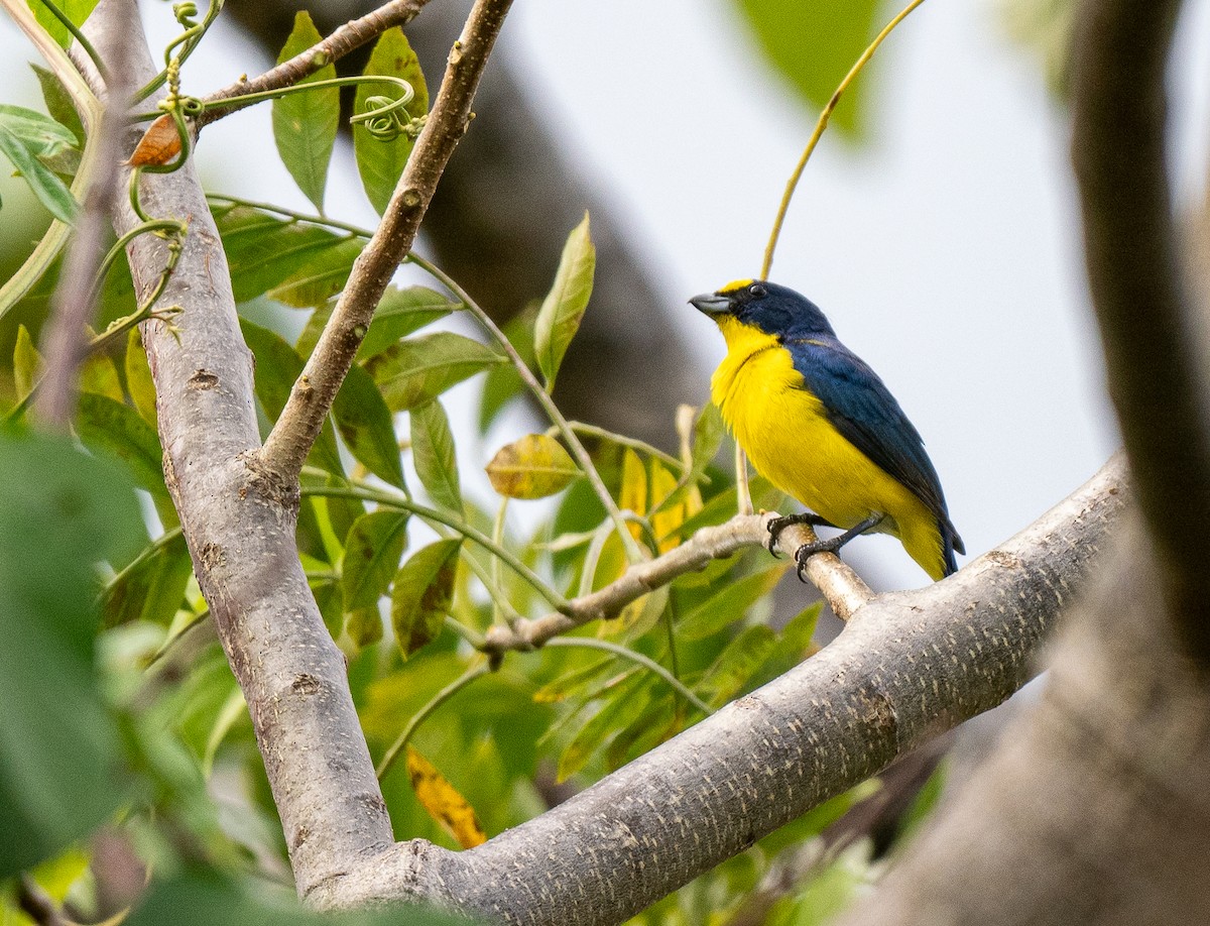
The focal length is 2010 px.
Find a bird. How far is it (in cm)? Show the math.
Location: (824, 428)
Endpoints: (718, 292), (940, 577)
Size in the image = √((940 - 718)² + (577 - 292)²) = 361 px
Real size ≈ 9.4 cm
Depth = focal length · real size / size in the image = 2010 · 9.4 / 361 = 52.3 cm
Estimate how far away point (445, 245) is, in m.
0.571
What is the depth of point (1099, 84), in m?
0.214
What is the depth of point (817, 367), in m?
0.534
